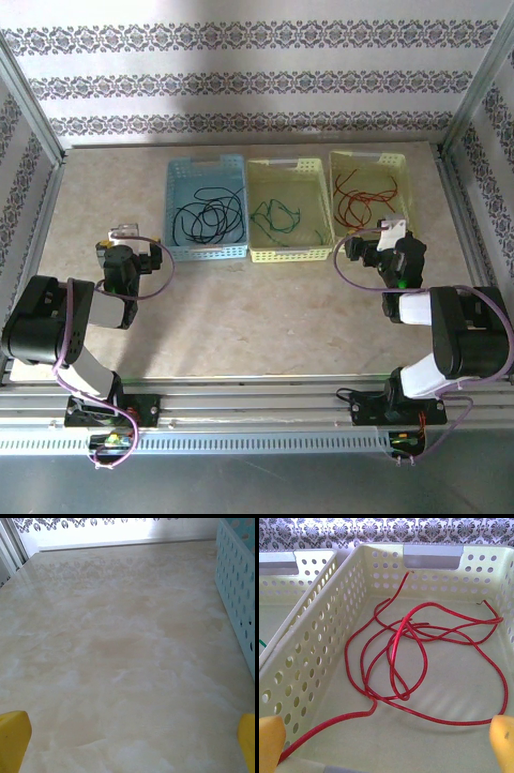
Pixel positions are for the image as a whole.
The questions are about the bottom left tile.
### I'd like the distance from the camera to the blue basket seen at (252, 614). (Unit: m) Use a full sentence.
Seen from the camera, the blue basket seen at (252, 614) lies at a depth of 0.157 meters.

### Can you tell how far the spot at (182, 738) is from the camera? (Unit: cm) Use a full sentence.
Relative to the camera, the spot at (182, 738) sits at a depth of 15.0 centimeters.

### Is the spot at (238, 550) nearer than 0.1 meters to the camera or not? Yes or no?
no

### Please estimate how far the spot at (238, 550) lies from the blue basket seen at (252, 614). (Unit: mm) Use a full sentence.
Taking depth into account, the spot at (238, 550) and the blue basket seen at (252, 614) are 57 millimeters apart.

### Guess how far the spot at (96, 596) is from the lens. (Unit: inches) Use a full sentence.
The spot at (96, 596) sits 11.6 inches from the camera.

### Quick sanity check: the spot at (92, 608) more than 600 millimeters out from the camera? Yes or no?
no

